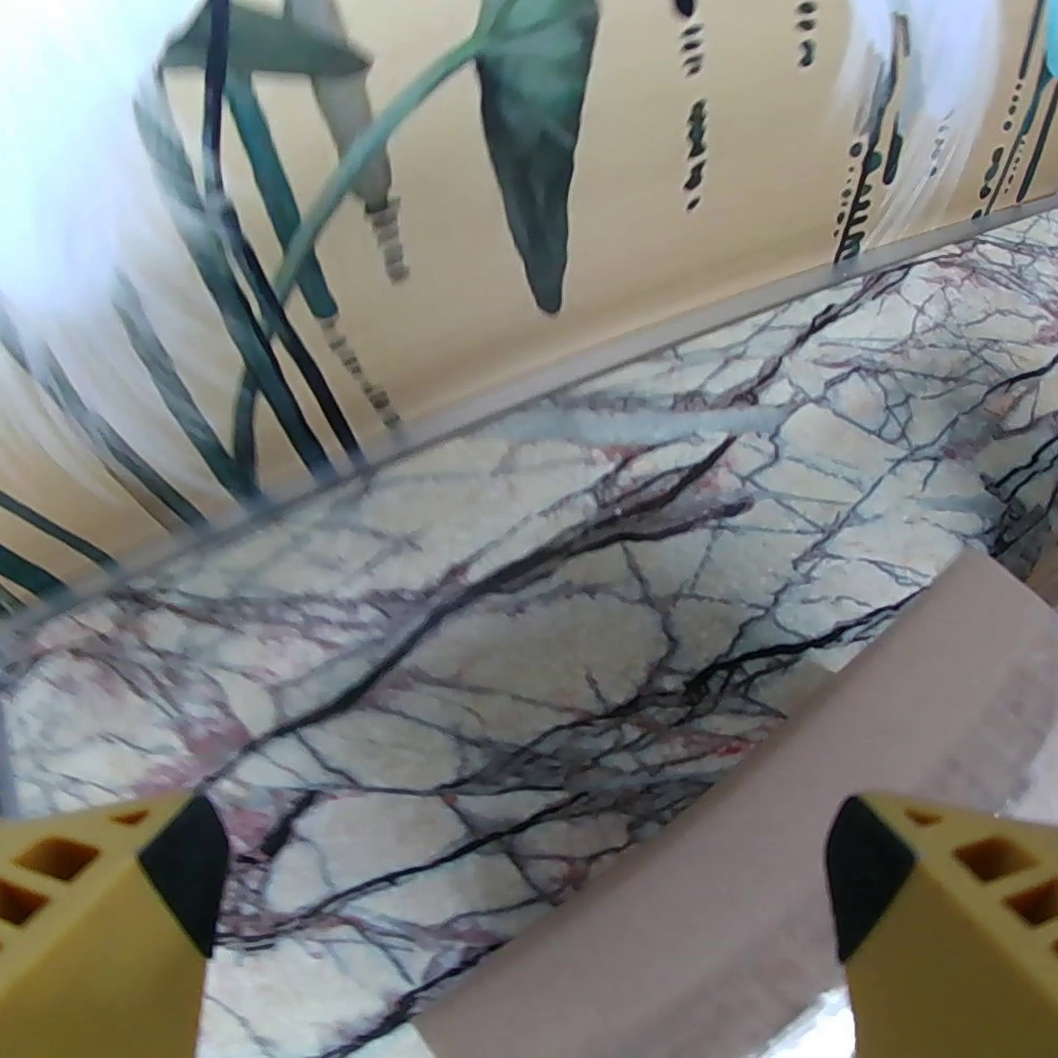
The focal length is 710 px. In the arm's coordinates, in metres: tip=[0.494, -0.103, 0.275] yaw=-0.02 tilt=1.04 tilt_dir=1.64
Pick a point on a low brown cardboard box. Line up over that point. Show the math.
Low brown cardboard box: at (700, 947)
Where the gripper would land: (576, 867)
Gap right in the picture ~ 0.040 m
Gap up in the picture ~ -0.031 m
Picture right, in the arm's axes = (cos(yaw), sin(yaw)) = (cos(-0.02), sin(-0.02)) = (1.000, -0.020)
Picture up, in the arm's axes = (-sin(yaw), cos(yaw)) = (0.020, 1.000)
Move = gap right * picture right + gap up * picture up = 0.040 * (1.000, -0.020) + (-0.031) * (0.020, 1.000) = (0.039, -0.032) m
New position = tip + move = (0.494, -0.103) + (0.039, -0.032) = (0.533, -0.135) m
Distance to move = sqrt(0.039**2 + (-0.032)**2) = 0.050 m
Lined up already (within 0.02 m)? 0.050 >= 0.02, so no
